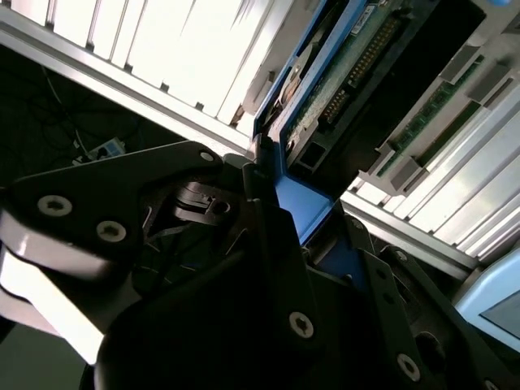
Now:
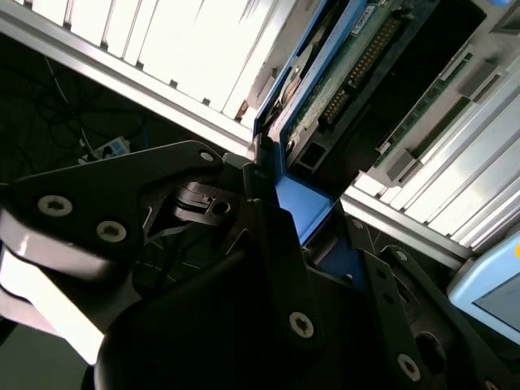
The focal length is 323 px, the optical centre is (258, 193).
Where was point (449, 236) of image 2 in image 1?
[455, 246]
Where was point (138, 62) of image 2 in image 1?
[126, 64]
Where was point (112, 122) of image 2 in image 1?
[107, 123]
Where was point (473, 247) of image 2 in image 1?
[480, 257]
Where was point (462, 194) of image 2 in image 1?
[469, 203]
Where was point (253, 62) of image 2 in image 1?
[249, 65]
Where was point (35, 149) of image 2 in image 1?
[28, 151]
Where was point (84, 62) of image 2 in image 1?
[68, 64]
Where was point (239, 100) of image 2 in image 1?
[234, 104]
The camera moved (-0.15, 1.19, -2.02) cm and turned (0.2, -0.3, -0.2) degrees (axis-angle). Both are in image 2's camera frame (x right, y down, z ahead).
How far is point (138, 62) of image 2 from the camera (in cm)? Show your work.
Same point in image 1: (126, 64)
Lens distortion: small
Without the rotation = (126, 64) rotated by (-0.2, 0.3, 0.2) degrees = (129, 65)
Shift in x = 129 - 138 = -9 px, too small to triangulate
Estimated depth ≈ 34.1 cm
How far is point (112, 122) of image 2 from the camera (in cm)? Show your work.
Same point in image 1: (107, 123)
Lens distortion: small
Without the rotation = (107, 123) rotated by (-0.2, 0.3, 0.2) degrees = (109, 124)
Shift in x = 109 - 112 = -3 px, too small to triangulate
Estimated depth ≈ 125.3 cm
